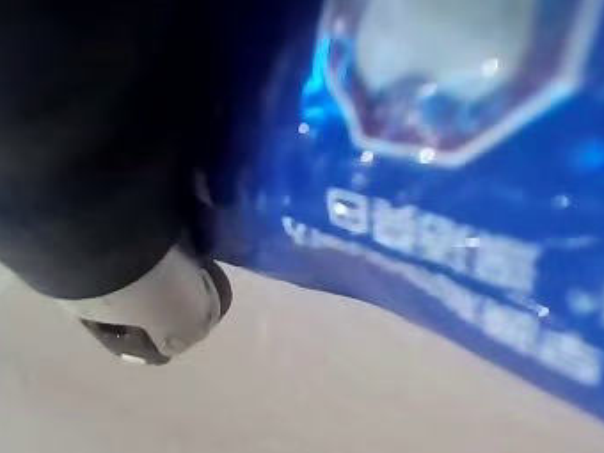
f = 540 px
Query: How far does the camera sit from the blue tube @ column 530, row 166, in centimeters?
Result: 5.2 cm
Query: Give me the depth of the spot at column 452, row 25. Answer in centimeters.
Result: 9.5 cm
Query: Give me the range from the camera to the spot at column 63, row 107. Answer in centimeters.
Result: 5.9 cm
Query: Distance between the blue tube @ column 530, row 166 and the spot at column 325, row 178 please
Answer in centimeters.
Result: 3.1 cm
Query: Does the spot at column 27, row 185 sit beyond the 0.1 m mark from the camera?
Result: no
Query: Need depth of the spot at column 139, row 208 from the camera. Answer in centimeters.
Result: 7.8 cm
